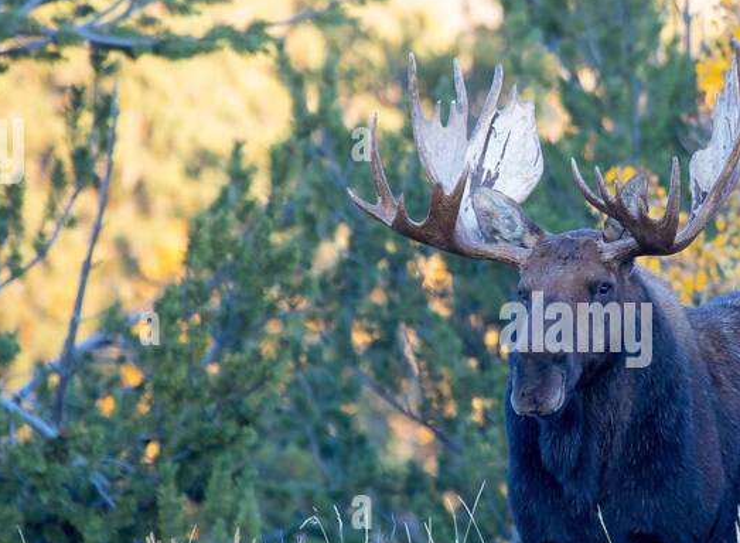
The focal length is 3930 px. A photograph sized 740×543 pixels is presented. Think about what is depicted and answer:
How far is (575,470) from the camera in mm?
13693

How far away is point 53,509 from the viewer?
21.1 m

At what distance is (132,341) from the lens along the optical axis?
77.9 ft

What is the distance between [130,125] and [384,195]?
32.6 metres

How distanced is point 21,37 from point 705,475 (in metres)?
11.8

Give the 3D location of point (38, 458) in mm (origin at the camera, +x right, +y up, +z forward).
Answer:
(-1745, -990, 20818)

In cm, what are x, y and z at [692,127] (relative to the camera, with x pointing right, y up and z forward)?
(211, 94, 2564)

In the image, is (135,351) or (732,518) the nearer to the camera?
(732,518)

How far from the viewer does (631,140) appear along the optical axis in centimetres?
2674

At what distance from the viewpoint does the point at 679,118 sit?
26.5 m

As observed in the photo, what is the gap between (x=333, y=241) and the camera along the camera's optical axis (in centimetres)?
3005

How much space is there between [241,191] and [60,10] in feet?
14.0

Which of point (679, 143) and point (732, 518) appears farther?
point (679, 143)

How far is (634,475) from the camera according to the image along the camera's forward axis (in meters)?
13.7

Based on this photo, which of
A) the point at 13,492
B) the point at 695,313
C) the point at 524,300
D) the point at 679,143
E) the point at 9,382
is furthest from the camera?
the point at 9,382

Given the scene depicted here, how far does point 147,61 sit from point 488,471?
2024 cm

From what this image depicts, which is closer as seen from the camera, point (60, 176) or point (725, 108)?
point (725, 108)

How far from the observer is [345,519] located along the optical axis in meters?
26.3

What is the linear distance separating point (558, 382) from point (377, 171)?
1462 mm

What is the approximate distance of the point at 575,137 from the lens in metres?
27.1

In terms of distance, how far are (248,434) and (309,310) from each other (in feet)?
23.6

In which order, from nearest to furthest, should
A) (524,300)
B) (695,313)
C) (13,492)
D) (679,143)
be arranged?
1. (524,300)
2. (695,313)
3. (13,492)
4. (679,143)

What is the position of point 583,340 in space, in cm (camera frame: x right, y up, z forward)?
(73, -23, 1341)
